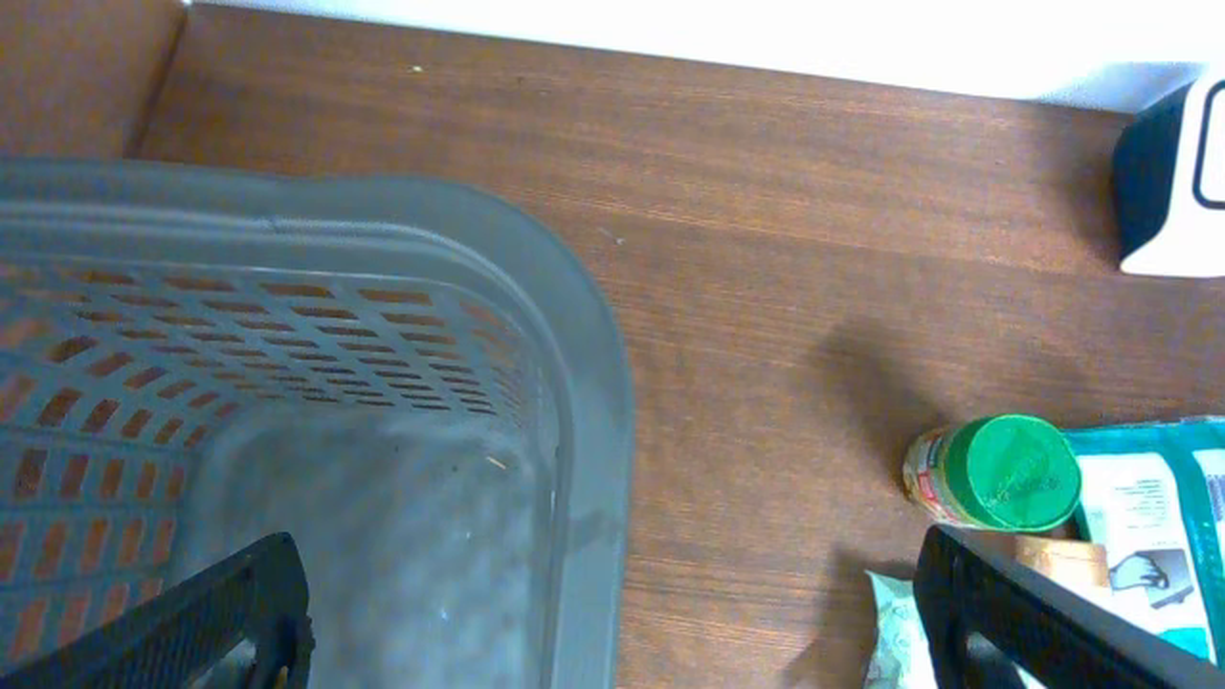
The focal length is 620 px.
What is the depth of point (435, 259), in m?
0.177
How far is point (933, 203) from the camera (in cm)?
48.8
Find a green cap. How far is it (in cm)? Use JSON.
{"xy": [1009, 460], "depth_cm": 35.5}
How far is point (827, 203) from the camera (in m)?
0.488
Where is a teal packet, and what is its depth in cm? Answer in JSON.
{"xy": [1151, 513], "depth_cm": 41.1}
